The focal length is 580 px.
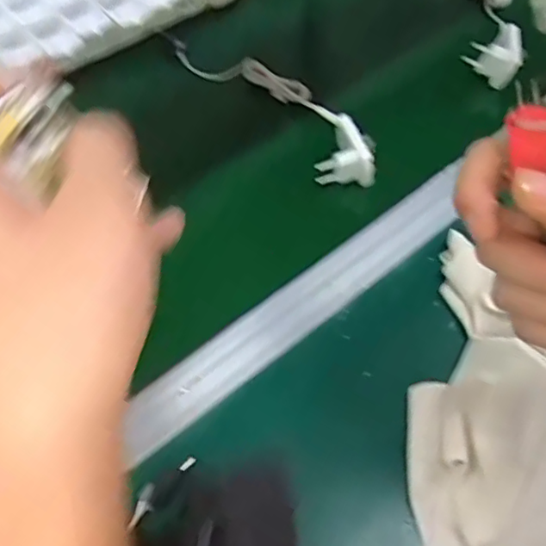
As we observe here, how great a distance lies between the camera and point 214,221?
0.641 metres

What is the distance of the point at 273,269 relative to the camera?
0.641 m

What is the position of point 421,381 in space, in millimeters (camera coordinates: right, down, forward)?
(107, 77, 421)

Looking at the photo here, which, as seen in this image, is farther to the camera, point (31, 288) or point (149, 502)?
point (149, 502)

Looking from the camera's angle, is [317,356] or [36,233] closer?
[36,233]

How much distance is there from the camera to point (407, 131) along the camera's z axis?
2.247ft

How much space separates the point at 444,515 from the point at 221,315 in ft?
1.183

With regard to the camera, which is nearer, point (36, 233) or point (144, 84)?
point (36, 233)

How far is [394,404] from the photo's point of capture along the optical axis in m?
0.419

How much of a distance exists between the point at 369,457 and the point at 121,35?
0.487m

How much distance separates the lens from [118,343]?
0.159 metres

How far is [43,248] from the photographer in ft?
0.521

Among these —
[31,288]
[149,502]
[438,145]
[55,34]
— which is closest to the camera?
[31,288]

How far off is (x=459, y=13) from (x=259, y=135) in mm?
333

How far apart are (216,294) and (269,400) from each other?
0.267 meters

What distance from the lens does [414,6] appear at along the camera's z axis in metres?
0.799

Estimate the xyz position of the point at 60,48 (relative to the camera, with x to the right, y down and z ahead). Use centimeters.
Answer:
(-22.0, -23.3, 59.8)

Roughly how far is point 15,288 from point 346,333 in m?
0.317

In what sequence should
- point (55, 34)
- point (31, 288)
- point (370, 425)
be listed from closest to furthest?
point (31, 288)
point (370, 425)
point (55, 34)

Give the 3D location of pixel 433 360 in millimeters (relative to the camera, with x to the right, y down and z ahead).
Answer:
(119, 65, 434)

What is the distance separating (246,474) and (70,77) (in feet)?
1.443

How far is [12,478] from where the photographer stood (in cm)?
14.2

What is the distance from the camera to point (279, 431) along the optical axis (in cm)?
40.8
